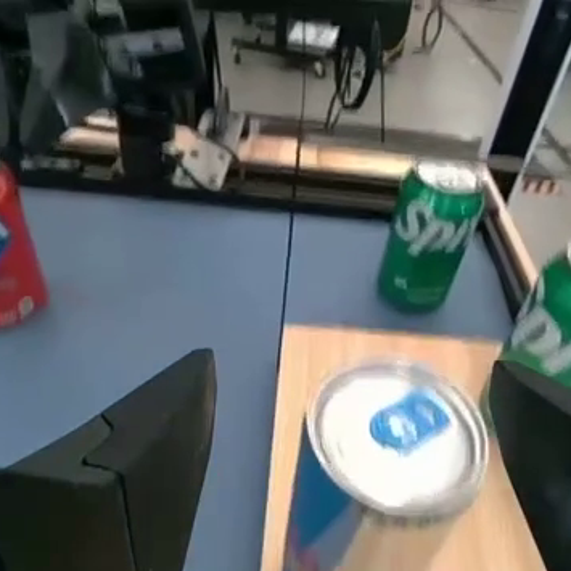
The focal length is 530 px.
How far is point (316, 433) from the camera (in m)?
0.14
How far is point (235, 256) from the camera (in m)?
0.49
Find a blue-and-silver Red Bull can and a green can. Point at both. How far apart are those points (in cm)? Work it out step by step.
Blue-and-silver Red Bull can: at (391, 464), depth ≈ 13.9 cm
Green can: at (441, 201), depth ≈ 37.8 cm
Offset across the image ≈ 13.2 cm
Depth offset = 37.8 - 13.9 = 23.9 cm
Total distance = sqrt(offset across the image^2 + depth offset^2) = sqrt(13.2^2 + 23.9^2) = 27.3 cm
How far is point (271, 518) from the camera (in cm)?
25.9
